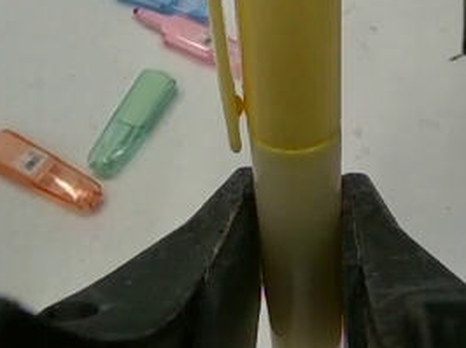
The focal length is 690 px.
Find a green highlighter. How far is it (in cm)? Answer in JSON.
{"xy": [153, 91], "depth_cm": 47.5}
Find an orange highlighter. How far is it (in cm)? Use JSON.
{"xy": [13, 156], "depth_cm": 43.4}
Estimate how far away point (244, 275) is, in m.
0.089
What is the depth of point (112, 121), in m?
0.461
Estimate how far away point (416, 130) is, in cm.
48.8
